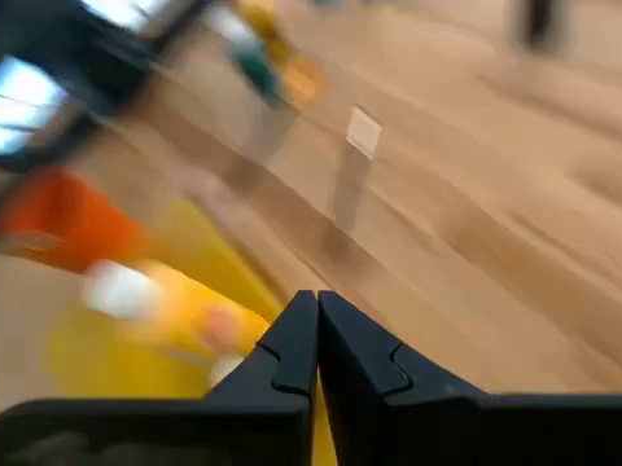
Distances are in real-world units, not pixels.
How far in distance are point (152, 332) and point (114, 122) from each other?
18.13 inches

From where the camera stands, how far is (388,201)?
367 mm

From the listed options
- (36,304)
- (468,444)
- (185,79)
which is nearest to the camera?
(468,444)

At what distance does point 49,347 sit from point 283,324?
47.7cm

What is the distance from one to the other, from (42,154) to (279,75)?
359 mm

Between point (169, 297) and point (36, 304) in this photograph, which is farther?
point (36, 304)

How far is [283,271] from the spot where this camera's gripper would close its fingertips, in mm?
269

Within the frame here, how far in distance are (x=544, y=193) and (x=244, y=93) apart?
340mm

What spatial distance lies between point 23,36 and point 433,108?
495mm

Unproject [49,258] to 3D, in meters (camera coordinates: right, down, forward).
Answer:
(-0.217, 0.021, 0.331)

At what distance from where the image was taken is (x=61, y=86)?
54.5 cm

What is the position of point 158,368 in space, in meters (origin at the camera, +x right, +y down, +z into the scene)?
(-0.143, 0.127, 0.381)

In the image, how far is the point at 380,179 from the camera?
0.380 meters

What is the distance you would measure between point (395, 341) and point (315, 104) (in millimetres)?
404

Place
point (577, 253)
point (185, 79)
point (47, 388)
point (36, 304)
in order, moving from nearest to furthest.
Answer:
1. point (577, 253)
2. point (47, 388)
3. point (36, 304)
4. point (185, 79)

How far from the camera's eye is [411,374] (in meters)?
0.064

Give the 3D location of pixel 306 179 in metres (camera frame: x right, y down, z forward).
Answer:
(-0.005, -0.052, 0.411)

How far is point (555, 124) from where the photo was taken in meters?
0.342

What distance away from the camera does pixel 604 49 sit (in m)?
0.353

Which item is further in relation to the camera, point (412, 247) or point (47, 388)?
point (47, 388)

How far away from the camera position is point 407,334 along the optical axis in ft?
1.031

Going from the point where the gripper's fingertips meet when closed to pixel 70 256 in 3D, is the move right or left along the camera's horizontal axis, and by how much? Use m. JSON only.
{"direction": "left", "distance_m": 0.205}

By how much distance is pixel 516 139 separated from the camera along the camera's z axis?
1.142ft

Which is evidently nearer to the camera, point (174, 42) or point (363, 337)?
point (363, 337)

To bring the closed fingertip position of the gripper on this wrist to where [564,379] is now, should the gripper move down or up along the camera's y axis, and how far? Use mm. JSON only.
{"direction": "down", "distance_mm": 73}

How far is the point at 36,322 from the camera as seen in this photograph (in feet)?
1.545

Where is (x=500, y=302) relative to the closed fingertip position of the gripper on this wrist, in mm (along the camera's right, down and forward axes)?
(129, 30, 191)
